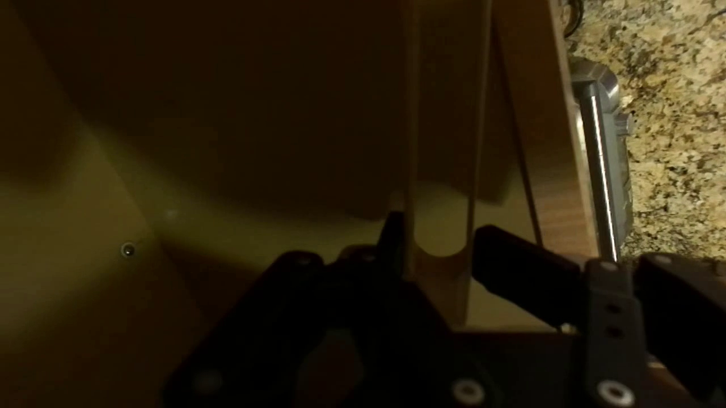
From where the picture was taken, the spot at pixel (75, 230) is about 27.1 centimetres away.
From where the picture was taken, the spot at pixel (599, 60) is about 58.8 centimetres away.
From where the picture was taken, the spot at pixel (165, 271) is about 32.5 centimetres away.
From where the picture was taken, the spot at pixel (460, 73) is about 16.5 centimetres away.
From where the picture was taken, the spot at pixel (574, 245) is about 18.1 centimetres away.
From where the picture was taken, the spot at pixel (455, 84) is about 16.8 centimetres away.
